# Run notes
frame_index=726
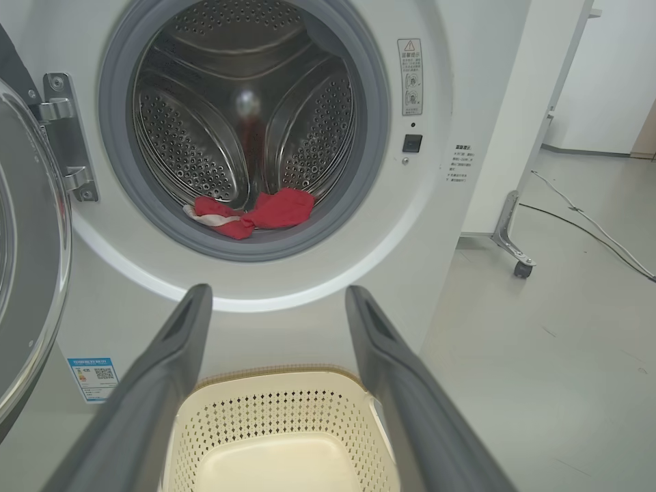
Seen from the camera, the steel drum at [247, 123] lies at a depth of 621 millimeters.
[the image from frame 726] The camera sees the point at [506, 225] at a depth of 1173 millimeters.
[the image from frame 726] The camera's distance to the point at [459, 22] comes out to 335 millimeters.
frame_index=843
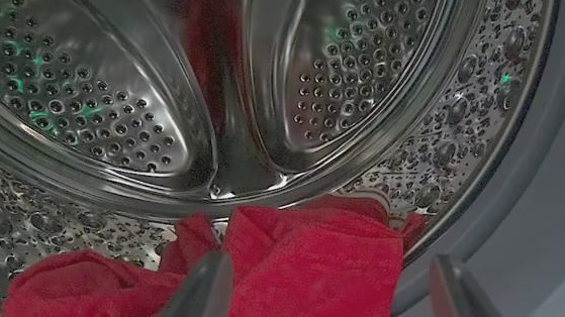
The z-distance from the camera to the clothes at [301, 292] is 189 millimeters.
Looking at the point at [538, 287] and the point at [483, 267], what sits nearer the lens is the point at [538, 287].
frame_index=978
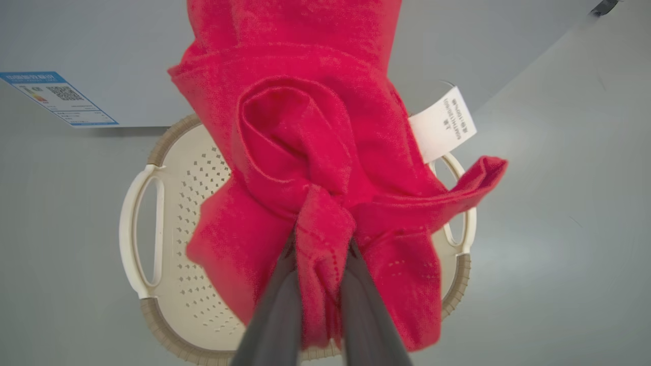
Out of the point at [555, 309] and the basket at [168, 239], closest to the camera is the basket at [168, 239].
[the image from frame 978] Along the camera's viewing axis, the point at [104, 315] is 284 millimeters out.
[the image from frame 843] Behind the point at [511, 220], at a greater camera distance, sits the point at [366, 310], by 35 millimeters.
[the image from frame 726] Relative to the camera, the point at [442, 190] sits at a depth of 424 millimeters.
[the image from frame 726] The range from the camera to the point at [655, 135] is 2942 millimeters.
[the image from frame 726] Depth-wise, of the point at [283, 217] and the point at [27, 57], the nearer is the point at [27, 57].
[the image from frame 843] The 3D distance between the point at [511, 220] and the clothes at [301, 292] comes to 82 millimeters.
